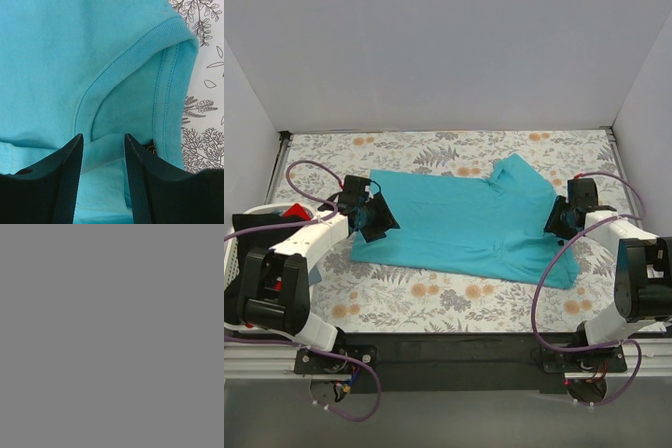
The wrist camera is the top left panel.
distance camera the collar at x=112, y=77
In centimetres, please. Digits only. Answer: 14.6
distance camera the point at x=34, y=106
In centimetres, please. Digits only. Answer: 17.4
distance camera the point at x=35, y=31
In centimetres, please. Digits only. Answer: 15.1
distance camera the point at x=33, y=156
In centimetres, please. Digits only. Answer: 18.0
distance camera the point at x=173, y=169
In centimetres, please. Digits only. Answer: 7.9
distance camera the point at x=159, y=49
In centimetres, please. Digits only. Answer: 13.0
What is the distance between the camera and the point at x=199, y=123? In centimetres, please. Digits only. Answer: 15.1
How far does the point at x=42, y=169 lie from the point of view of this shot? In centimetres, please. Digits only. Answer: 7.6
